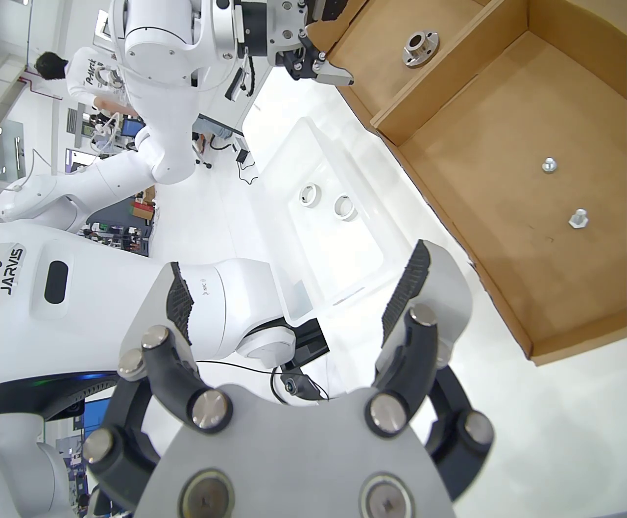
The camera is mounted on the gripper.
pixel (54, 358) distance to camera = 287 millimetres
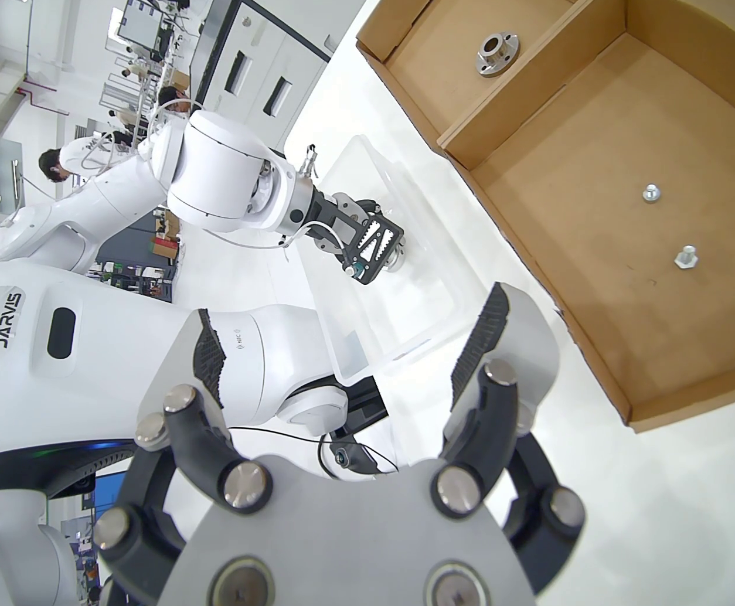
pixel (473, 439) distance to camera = 67 millimetres
